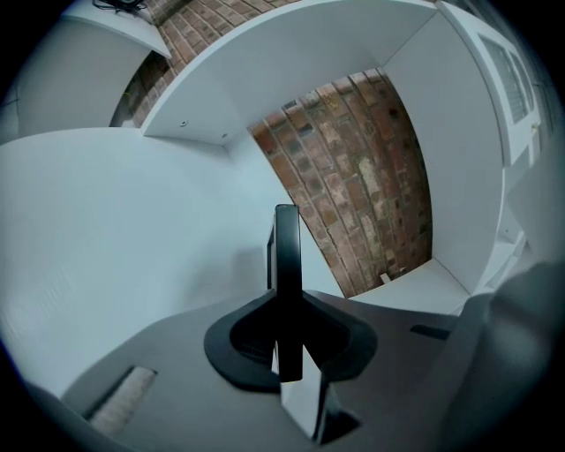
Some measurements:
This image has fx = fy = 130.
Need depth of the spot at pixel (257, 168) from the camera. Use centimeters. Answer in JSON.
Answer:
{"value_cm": 33.5}
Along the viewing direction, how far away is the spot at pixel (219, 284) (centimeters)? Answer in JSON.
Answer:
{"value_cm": 14.0}
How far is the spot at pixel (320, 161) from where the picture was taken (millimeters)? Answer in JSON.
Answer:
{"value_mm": 384}
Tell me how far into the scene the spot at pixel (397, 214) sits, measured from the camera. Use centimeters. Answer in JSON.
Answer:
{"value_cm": 41.3}
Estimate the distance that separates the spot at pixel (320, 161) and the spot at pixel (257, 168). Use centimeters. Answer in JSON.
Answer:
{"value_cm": 19.7}
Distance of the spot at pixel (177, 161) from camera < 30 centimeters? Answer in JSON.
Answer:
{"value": true}
